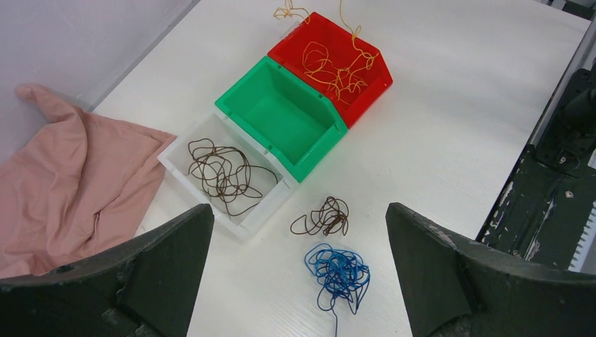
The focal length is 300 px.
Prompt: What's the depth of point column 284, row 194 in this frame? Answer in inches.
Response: Approximately 18.6 inches.

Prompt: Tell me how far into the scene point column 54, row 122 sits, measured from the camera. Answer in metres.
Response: It's about 0.531 metres away.

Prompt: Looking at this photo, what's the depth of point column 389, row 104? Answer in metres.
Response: Close to 0.539 metres.

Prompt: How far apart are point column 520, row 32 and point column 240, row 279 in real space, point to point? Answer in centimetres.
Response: Around 67.0 centimetres, point to point.

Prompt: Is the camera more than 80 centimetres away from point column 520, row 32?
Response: no

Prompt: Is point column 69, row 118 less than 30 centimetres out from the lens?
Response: no

